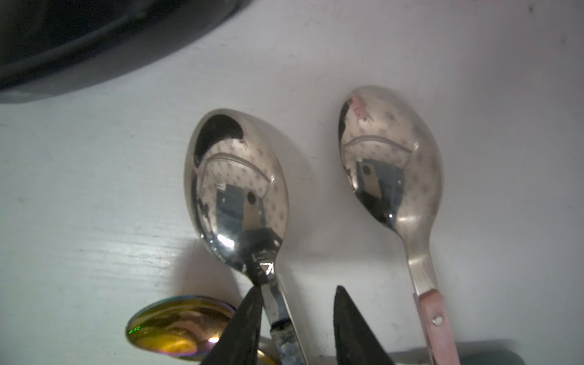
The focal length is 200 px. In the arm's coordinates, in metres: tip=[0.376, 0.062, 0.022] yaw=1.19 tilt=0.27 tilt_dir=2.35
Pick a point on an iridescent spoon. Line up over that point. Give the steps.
Iridescent spoon: pixel (177, 328)
Where the gripper would land: (289, 272)
Error right in the picture ≈ -0.051 m
Error up in the picture ≈ -0.009 m
Picture right, in the arm's axes = (cos(yaw), sin(yaw)) = (cos(1.19), sin(1.19)) = (0.372, 0.928)
Picture up, in the arm's axes = (-sin(yaw), cos(yaw)) = (-0.928, 0.372)
Move = error right × picture right + error up × picture up = -0.051 × (0.372, 0.928) + (-0.009) × (-0.928, 0.372) = (-0.011, -0.051) m
Target = tip + move = (0.376, 0.062) + (-0.011, -0.051) = (0.365, 0.011) m
Distance to move = √((-0.011)² + (-0.051)²) = 0.052 m
Already lined up (within 0.02 m)? 0.052 ≥ 0.02, so no
